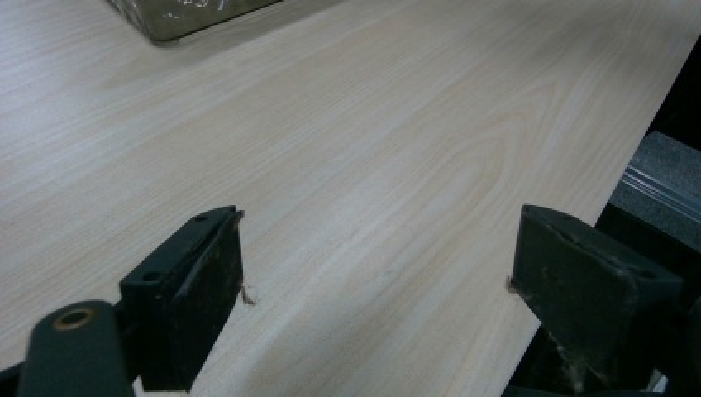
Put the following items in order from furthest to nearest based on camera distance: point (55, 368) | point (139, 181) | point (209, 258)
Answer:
point (139, 181), point (209, 258), point (55, 368)

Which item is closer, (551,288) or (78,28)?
(551,288)

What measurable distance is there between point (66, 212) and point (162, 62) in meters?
0.110

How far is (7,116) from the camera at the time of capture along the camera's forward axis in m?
0.178

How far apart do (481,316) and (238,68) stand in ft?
0.629

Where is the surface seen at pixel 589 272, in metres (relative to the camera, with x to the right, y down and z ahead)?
(0.048, 0.015, 0.071)

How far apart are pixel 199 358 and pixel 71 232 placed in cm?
11.4

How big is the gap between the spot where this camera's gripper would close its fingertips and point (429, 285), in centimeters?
5.3

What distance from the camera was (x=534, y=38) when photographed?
0.284 meters

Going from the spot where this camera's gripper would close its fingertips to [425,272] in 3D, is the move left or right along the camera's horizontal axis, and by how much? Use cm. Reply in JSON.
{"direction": "right", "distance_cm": 2.3}

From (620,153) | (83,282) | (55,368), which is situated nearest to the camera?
(55,368)

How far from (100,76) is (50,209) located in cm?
9.0

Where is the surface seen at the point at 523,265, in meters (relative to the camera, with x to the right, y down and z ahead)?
(0.045, 0.017, 0.093)

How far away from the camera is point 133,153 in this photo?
0.174 m

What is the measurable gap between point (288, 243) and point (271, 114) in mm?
81

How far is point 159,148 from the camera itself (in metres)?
0.177

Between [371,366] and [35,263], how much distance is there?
0.134 meters

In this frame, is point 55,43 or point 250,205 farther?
point 55,43

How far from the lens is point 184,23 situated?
224 mm

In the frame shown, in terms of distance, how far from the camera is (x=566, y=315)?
0.078 meters

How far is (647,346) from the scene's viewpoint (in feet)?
0.211

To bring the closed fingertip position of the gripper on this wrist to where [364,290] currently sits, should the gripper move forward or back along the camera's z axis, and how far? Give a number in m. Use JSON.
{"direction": "forward", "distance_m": 0.033}

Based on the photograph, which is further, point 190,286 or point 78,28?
point 78,28

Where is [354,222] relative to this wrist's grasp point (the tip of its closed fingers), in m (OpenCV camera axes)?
(-0.008, 0.003, 0.052)

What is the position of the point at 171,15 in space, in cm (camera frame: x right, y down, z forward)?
(-10.9, -11.1, 21.6)

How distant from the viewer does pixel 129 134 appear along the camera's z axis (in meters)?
0.180

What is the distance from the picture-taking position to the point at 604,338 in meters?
0.068
